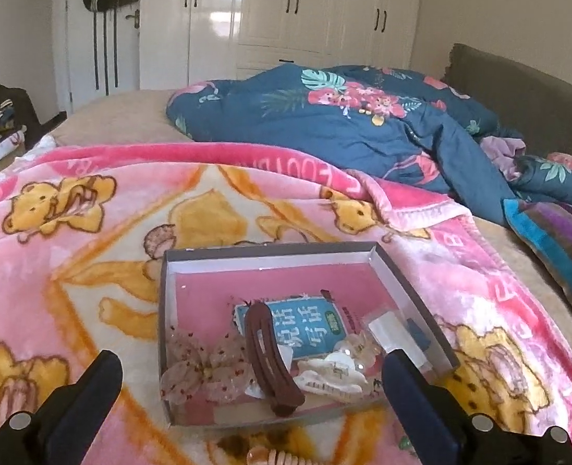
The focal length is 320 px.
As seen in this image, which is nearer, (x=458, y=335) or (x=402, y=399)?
(x=402, y=399)

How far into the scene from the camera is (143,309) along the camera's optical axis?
334 millimetres

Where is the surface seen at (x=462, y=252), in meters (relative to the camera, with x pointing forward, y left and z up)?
(0.552, -0.341, -0.029)

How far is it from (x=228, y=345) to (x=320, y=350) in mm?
107

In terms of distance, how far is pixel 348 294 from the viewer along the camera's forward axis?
0.415 meters

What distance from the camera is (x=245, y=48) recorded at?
2.311m

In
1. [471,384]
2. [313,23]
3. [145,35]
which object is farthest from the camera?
[313,23]

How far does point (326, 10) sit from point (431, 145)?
2251 mm

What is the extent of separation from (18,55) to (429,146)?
2.875 m

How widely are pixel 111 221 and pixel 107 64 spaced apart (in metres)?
3.024

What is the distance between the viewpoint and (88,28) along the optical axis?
2214 mm

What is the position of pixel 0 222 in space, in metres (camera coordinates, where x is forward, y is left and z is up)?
(0.370, 0.460, 0.033)

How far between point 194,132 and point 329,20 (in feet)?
7.284

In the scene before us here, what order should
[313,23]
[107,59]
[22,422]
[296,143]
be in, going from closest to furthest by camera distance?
1. [22,422]
2. [296,143]
3. [313,23]
4. [107,59]

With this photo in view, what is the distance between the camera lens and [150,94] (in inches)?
53.45

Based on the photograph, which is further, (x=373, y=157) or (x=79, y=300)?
(x=373, y=157)

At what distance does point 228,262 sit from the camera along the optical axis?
0.409 meters

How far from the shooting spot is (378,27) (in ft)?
7.787

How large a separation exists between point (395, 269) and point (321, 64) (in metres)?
2.578

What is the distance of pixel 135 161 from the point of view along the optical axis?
1.984 ft

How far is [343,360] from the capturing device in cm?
28.2

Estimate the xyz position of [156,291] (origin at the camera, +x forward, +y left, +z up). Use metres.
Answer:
(0.361, 0.156, -0.070)

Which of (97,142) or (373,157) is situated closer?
(373,157)
